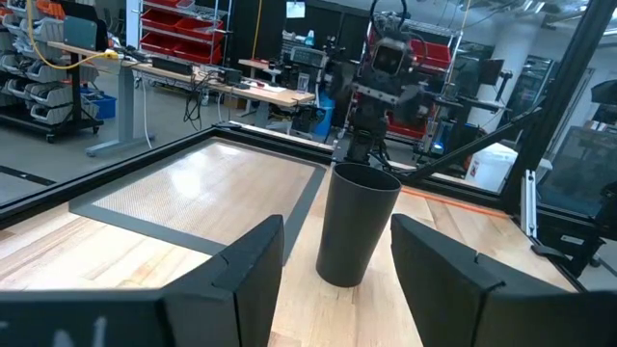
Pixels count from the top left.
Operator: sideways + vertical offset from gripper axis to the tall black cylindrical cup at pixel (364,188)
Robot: right by 4.2 cm, then down by 6.1 cm
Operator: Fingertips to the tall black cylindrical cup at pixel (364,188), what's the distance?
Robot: 20.4 cm
